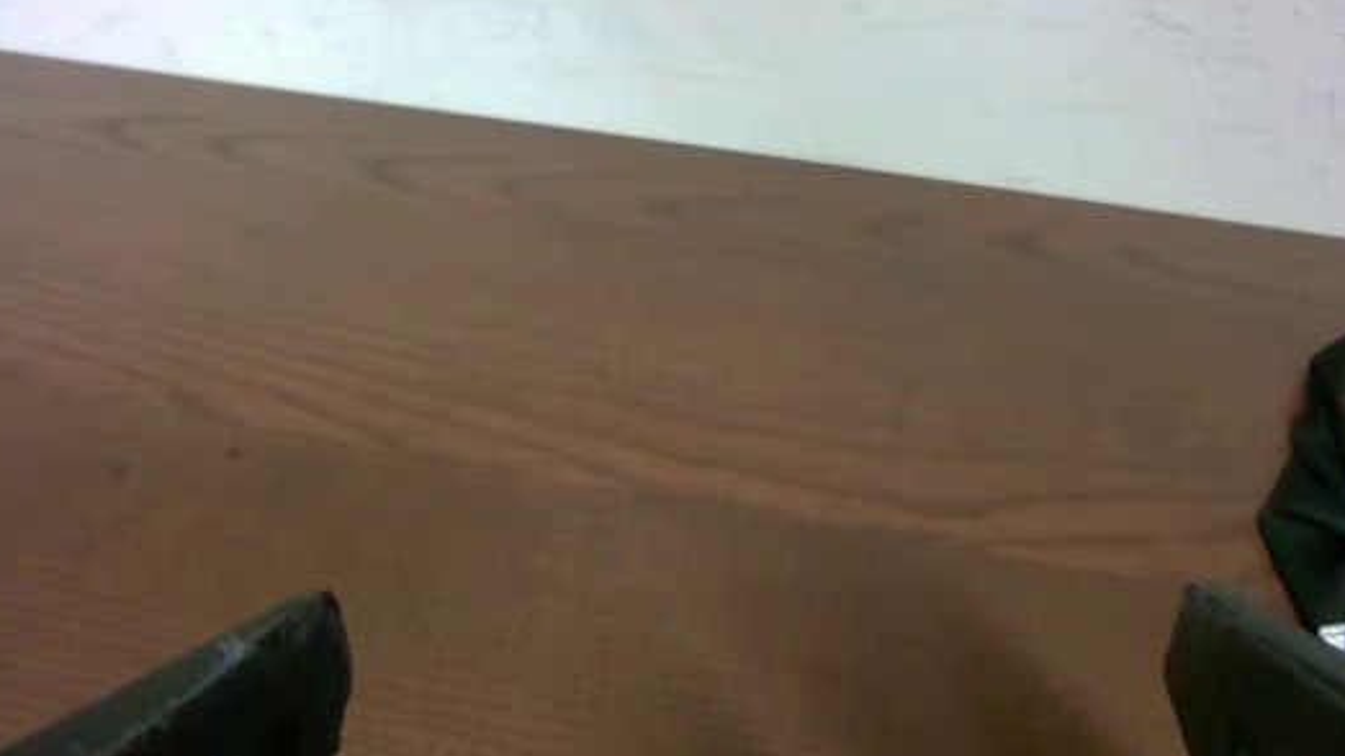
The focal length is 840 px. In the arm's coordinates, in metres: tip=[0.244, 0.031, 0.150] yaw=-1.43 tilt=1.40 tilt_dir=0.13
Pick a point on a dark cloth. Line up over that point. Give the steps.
Dark cloth: pixel (1343, 513)
Spot straight below the gripper: below the picture
Gap right in the picture ≈ 0.252 m
Gap up in the picture ≈ 0.189 m
Picture right, in the arm's axes = (cos(yaw), sin(yaw)) = (cos(-1.43), sin(-1.43)) = (0.140, -0.990)
Picture up, in the arm's axes = (-sin(yaw), cos(yaw)) = (0.990, 0.140)
Move = gap right * picture right + gap up * picture up = 0.252 * (0.140, -0.990) + 0.189 * (0.990, 0.140) = (0.222, -0.223) m
Goal = tip + move = (0.244, 0.031) + (0.222, -0.223) = (0.466, -0.192) m
Length of the move = sqrt(0.222^2 + (-0.223)^2) = 0.315 m
Already lined up (within 0.02 m)? 0.315 >= 0.02, so no
